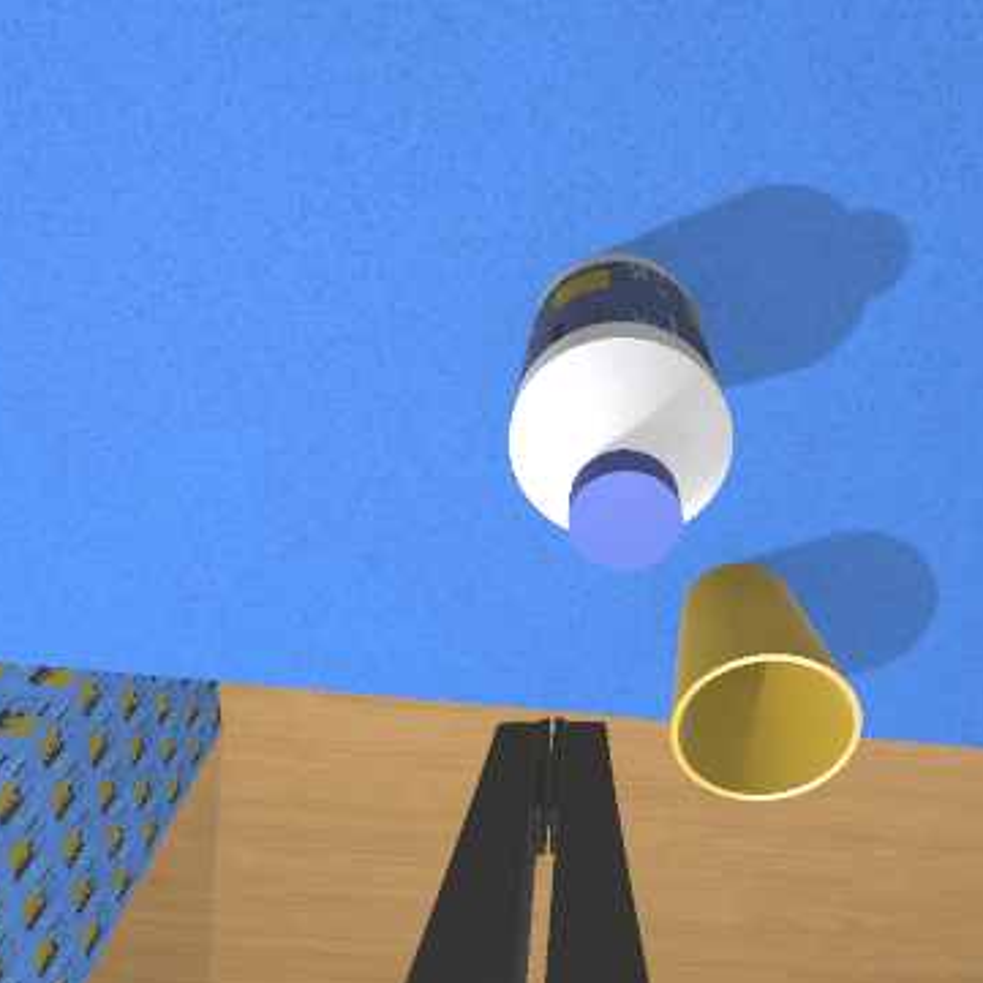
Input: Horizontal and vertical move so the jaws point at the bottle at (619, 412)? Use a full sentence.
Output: In the wrist camera view, aligning the jaws with the bottle at (619, 412) takes a move of 1.2cm to the right and 0.6cm up.
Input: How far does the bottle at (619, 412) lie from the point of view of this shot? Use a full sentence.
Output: The bottle at (619, 412) has a depth from the camera of 24.4cm.
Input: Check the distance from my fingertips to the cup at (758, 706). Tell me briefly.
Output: Distance from the fingertips to the cup at (758, 706): 28.9cm.
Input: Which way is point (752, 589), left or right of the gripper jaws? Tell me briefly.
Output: Relative to the gripper, point (752, 589) is on the right.
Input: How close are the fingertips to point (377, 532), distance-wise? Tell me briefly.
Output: From the fingertips, the distance to point (377, 532) comes to 28.8cm.
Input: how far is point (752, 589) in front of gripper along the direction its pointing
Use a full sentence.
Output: The approach depth from the fingertips to point (752, 589) is about 22.0cm.
